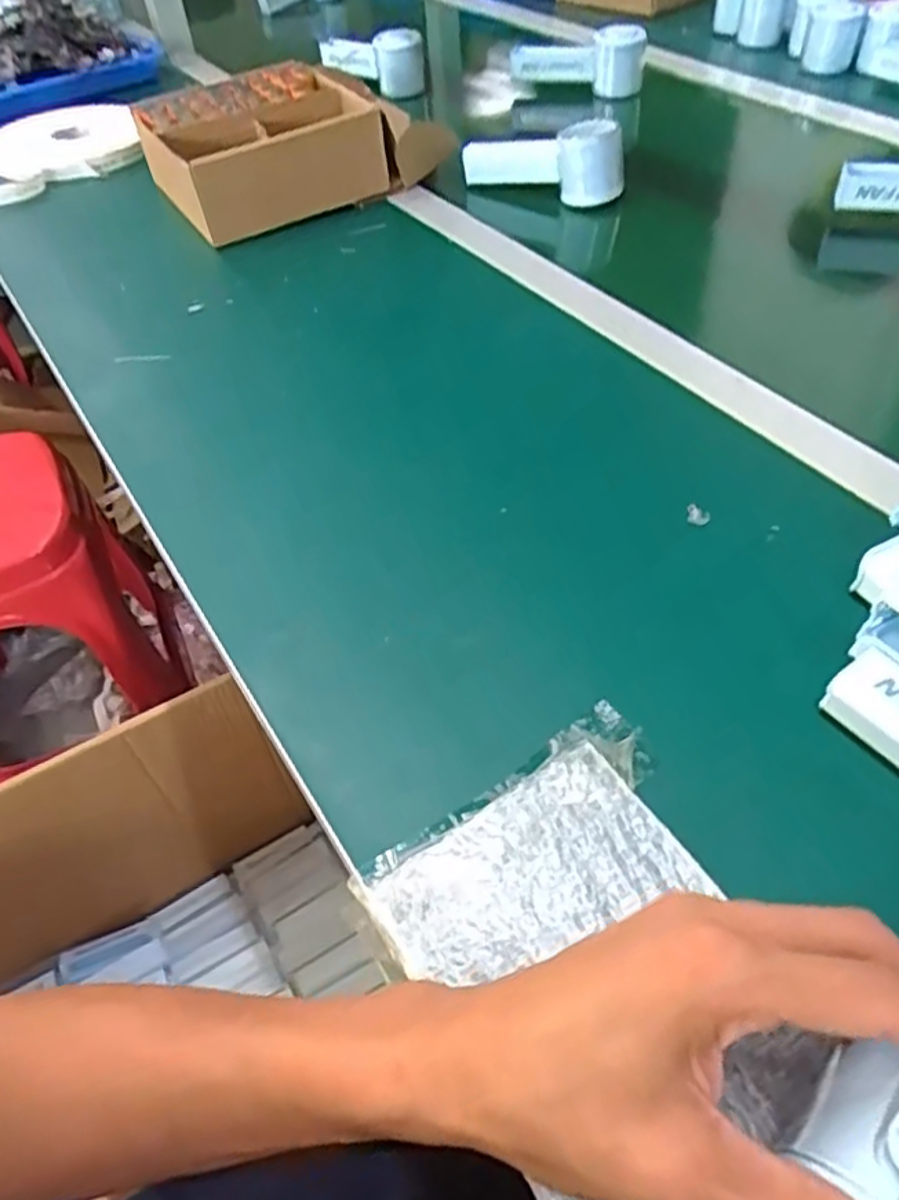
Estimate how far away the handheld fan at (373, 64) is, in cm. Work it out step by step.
Edge pixels: (321, 63), (425, 63)
True size: about 12.6 cm
Apparent size = 425 - 321 = 104 px
Focal length: about 800 px
Distance from the camera = focal length * true size / apparent size = 800 * 12.6 / 104 = 96.9 cm
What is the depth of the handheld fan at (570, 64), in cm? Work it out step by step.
Edge pixels: (509, 61), (645, 61)
True size: about 15.5 cm
Apparent size = 645 - 509 = 136 px
Distance from the camera = focal length * true size / apparent size = 800 * 15.5 / 136 = 91.2 cm
